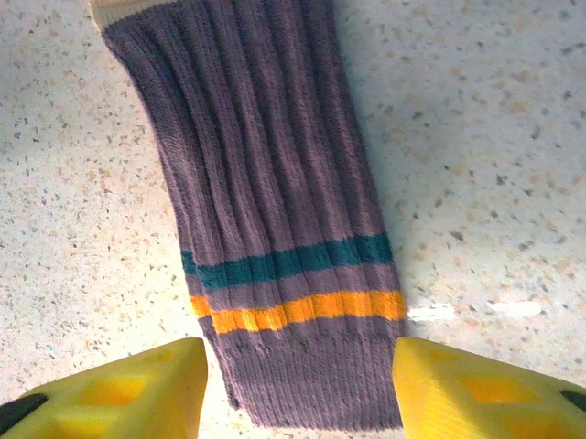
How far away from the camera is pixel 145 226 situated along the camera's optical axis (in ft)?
0.540

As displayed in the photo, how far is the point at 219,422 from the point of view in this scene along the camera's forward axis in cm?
17.7

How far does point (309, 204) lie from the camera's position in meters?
0.125

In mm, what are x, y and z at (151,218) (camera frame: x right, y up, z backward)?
(-65, 2, -163)

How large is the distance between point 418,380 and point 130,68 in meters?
0.130

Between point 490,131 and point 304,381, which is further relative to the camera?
point 304,381

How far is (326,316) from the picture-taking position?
5.25 inches

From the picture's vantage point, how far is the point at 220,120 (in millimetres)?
128

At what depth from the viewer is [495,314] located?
12.6cm

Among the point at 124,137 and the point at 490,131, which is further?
the point at 124,137

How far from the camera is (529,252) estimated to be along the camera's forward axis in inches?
4.67

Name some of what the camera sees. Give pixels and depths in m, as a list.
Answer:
- cuff (307, 383): 0.140 m

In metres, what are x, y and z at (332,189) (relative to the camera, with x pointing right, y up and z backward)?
(0.013, 0.011, -0.121)

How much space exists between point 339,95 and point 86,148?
0.122 meters

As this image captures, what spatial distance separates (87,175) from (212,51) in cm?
9.0

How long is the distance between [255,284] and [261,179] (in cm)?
4.1

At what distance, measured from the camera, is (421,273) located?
131 mm

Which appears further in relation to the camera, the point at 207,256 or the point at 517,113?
the point at 207,256
